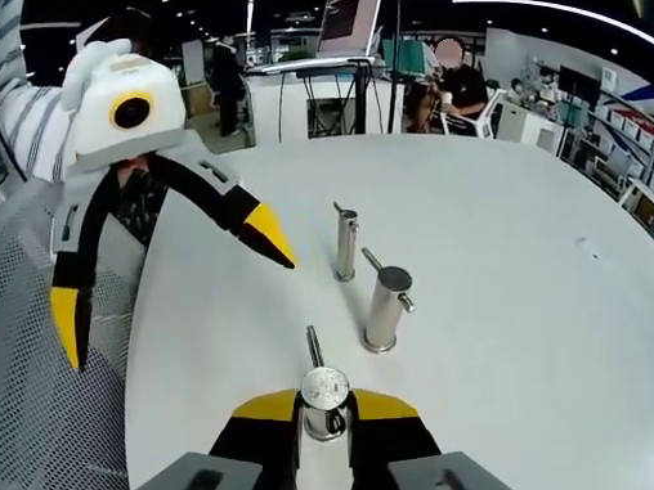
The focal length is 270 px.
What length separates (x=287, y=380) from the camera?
160 mm

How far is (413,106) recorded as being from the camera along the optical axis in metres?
2.076

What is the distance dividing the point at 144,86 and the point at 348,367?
8.39 inches

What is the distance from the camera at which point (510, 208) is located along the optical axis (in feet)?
1.131

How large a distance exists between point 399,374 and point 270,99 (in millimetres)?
2125

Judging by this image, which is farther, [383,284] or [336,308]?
[336,308]

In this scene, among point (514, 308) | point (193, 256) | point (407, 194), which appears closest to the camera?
point (514, 308)

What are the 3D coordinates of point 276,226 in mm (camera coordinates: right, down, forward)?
(-34, -12, 182)

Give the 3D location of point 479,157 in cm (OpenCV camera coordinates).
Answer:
(33.7, -20.0, 51.4)

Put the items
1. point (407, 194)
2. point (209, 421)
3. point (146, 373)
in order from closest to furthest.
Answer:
point (209, 421) → point (146, 373) → point (407, 194)

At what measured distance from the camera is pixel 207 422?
13.1 centimetres

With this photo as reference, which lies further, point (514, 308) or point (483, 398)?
point (514, 308)

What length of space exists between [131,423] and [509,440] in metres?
0.258

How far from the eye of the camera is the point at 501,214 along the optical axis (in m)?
0.329

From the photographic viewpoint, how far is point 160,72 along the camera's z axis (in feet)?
0.357

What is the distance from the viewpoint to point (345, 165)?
1.397 ft

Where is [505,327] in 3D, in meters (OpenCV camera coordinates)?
(0.152, 0.065, 0.187)

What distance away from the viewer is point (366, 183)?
0.375 meters

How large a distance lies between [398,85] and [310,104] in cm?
69.0

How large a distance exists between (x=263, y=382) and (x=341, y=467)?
7.5 centimetres

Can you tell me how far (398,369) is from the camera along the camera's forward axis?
165 millimetres

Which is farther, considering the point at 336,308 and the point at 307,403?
the point at 336,308

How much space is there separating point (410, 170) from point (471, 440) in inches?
15.23
